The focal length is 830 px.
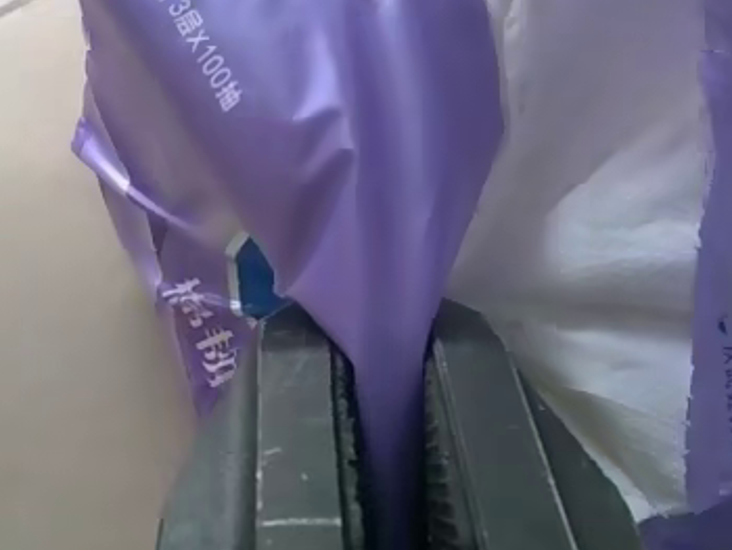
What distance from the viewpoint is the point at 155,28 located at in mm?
100

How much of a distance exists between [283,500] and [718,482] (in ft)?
0.183

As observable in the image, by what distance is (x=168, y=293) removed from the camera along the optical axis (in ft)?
0.426

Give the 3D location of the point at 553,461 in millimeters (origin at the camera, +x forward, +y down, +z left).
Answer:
(68, 15, -15)

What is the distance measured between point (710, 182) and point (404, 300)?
4.6 centimetres

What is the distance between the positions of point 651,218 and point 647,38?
0.025 metres

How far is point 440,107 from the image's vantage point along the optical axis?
0.091m

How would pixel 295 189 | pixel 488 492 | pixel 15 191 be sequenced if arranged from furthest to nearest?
pixel 15 191 > pixel 295 189 > pixel 488 492

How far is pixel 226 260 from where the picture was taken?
0.357 ft

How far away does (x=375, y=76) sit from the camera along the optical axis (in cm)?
9.0

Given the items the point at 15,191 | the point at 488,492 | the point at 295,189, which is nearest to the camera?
the point at 488,492

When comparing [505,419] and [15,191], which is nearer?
[505,419]

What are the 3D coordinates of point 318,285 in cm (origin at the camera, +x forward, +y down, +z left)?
(8.1, 0.1, 0.5)

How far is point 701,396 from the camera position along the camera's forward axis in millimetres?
96

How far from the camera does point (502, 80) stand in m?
0.101

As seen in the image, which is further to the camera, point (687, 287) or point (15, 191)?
point (15, 191)

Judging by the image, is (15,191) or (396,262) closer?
(396,262)

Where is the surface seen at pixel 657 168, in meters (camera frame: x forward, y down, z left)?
(0.103, -0.013, -0.035)

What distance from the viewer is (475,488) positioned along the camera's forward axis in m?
0.063

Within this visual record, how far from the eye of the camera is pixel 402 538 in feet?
0.244

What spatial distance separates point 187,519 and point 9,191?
0.444ft
